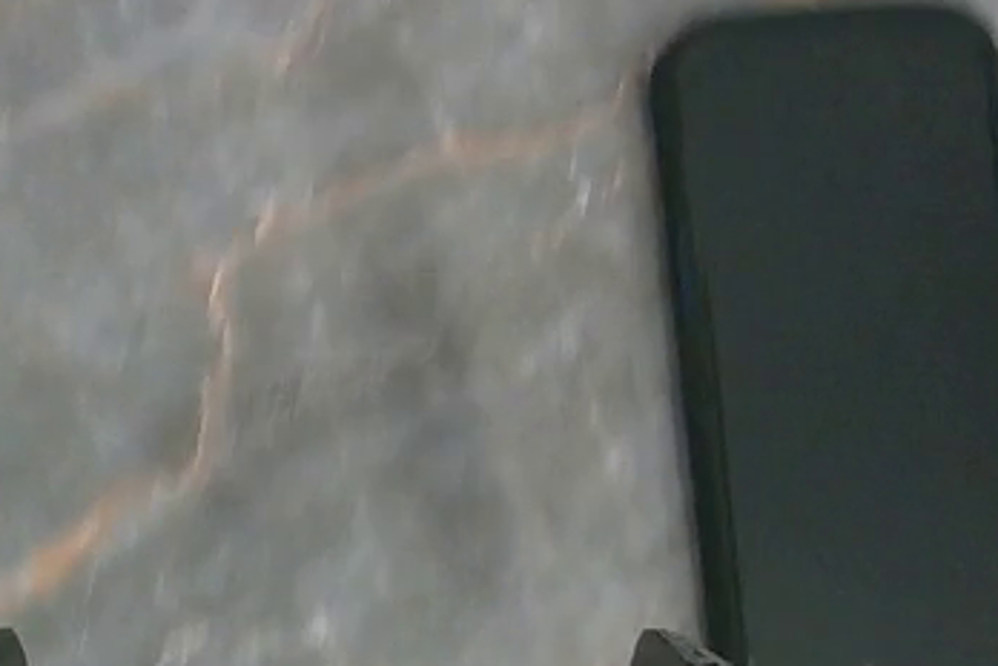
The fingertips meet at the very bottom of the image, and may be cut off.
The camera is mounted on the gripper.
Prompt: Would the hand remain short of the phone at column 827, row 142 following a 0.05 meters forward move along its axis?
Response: yes

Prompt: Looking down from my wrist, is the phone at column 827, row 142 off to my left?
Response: no

